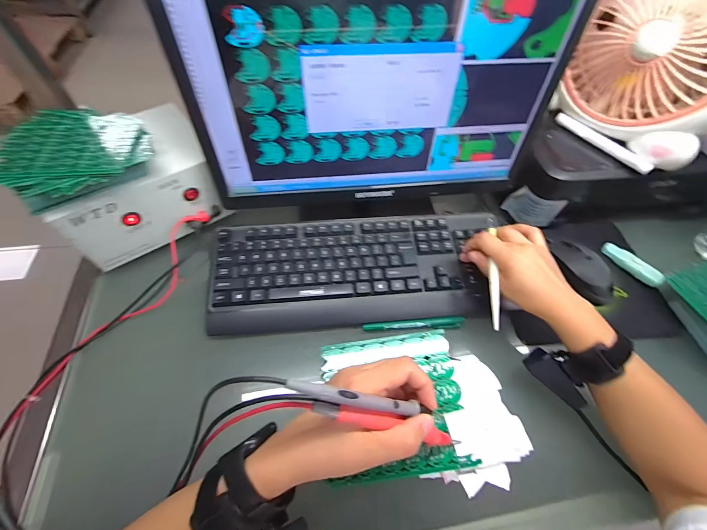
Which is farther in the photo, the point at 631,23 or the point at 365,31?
the point at 631,23

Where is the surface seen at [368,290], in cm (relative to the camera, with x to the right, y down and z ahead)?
(2.1, 3.4, 43.2)

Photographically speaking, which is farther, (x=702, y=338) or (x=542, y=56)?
(x=702, y=338)

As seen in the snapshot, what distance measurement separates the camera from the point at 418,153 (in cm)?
43.3

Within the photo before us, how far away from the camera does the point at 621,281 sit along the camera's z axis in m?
0.498

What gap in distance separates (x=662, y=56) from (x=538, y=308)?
32.8 centimetres

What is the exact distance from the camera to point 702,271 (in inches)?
17.82

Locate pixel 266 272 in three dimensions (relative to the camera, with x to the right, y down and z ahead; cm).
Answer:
(-12.0, 1.0, 43.3)

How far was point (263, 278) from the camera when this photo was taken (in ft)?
1.408

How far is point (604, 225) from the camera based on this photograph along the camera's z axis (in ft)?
1.811

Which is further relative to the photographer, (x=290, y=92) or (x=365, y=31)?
(x=290, y=92)

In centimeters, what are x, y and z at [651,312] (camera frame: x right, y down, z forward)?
(45.0, 7.1, 47.6)

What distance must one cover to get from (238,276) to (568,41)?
0.481 m

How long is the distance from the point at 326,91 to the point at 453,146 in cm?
18.7

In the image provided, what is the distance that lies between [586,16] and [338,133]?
28.8 centimetres

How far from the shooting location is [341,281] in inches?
17.04

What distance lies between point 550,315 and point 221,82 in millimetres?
445

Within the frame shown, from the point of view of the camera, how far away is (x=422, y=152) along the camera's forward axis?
43.3 centimetres

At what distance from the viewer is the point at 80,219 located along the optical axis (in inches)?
14.93

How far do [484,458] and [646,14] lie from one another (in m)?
0.526

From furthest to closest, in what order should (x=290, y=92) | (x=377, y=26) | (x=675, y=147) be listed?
(x=675, y=147) > (x=290, y=92) > (x=377, y=26)

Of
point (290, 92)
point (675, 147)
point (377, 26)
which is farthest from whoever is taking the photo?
point (675, 147)

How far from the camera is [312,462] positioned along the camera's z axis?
232mm
